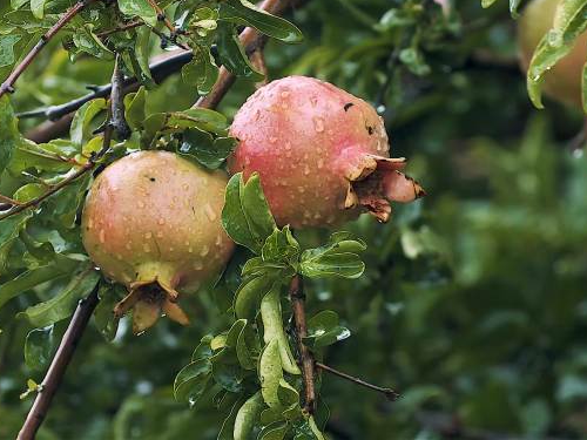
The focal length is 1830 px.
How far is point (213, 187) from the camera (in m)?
0.927
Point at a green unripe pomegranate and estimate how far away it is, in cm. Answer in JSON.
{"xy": [157, 231], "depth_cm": 90.6}
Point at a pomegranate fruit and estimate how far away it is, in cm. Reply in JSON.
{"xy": [318, 154], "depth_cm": 91.2}
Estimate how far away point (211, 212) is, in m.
0.919
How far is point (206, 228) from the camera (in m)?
0.915
